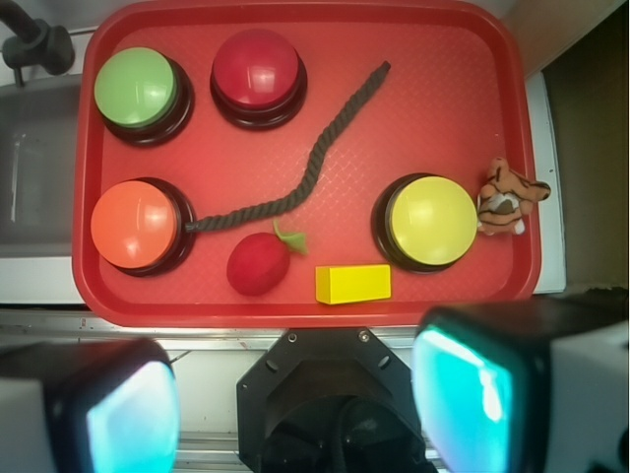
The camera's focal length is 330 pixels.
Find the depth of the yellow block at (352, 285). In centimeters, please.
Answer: ~27.4 cm
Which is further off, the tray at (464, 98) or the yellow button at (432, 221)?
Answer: the tray
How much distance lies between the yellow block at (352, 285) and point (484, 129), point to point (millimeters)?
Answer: ~196 mm
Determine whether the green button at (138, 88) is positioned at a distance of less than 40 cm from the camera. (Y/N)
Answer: Y
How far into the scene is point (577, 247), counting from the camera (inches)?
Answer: ~11.5 in
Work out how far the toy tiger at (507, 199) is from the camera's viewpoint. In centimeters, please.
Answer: ~25.9 cm
